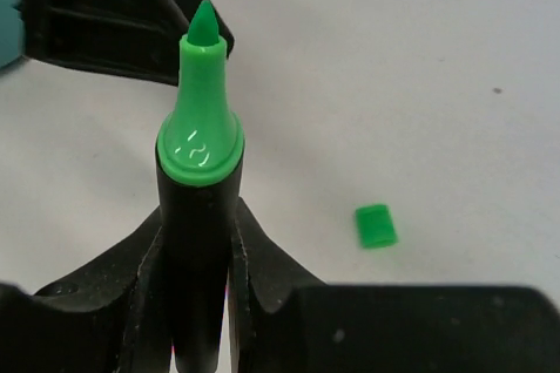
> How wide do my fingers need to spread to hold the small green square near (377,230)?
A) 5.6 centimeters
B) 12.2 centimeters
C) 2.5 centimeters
C)
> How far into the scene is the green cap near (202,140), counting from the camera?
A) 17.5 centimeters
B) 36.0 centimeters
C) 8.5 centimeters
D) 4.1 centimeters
C)
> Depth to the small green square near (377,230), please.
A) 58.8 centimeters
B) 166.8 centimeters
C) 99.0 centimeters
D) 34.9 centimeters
D)
